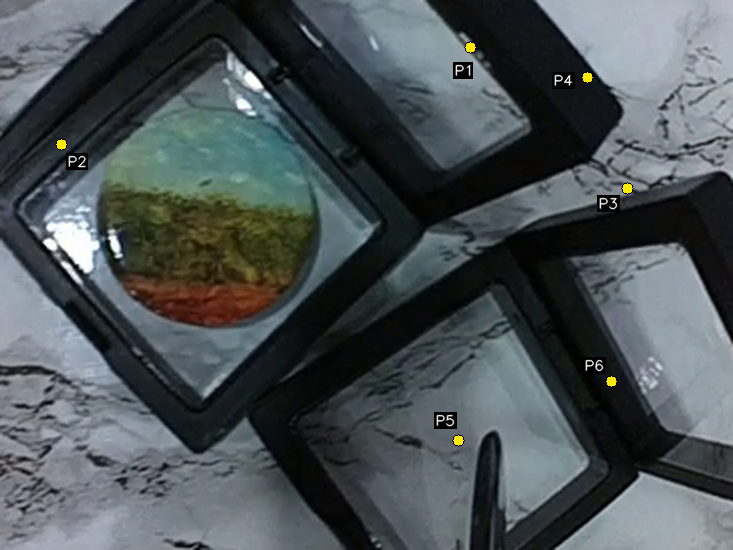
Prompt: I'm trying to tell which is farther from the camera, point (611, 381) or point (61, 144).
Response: point (611, 381)

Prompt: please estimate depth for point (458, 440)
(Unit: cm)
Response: 15.5

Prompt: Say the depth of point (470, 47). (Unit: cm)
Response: 9.0

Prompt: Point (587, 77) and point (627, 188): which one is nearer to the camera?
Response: point (587, 77)

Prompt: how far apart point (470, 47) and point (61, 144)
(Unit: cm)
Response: 9.0

